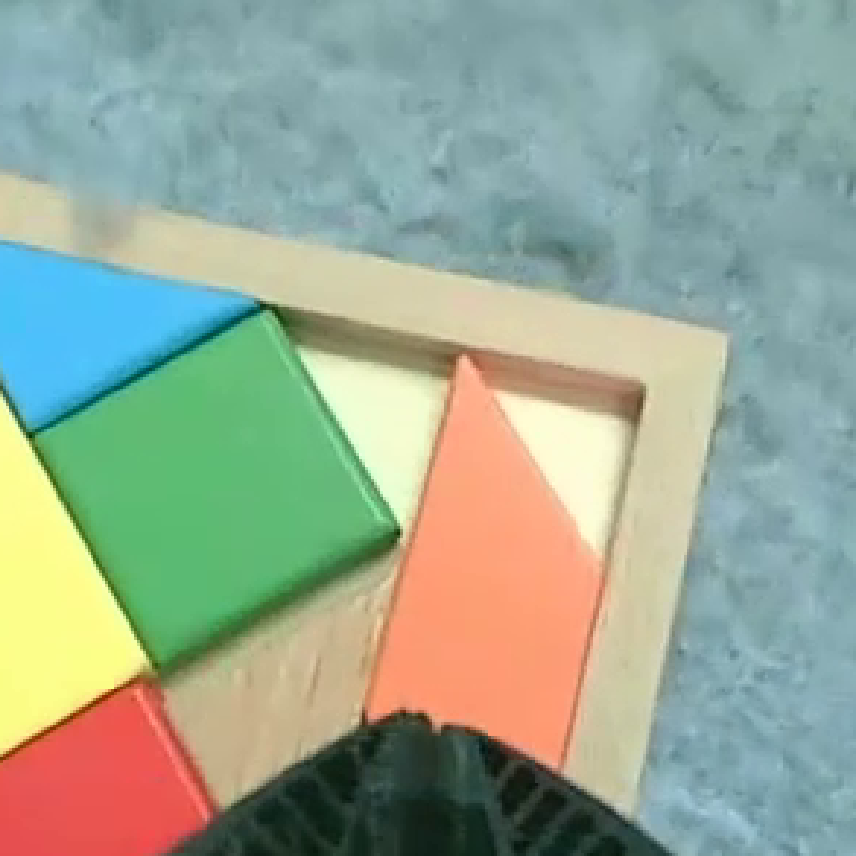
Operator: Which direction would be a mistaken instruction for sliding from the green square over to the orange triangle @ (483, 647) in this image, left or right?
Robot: left
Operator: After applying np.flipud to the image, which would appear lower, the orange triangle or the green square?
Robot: the green square
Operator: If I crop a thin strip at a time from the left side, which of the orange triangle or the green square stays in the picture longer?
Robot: the orange triangle
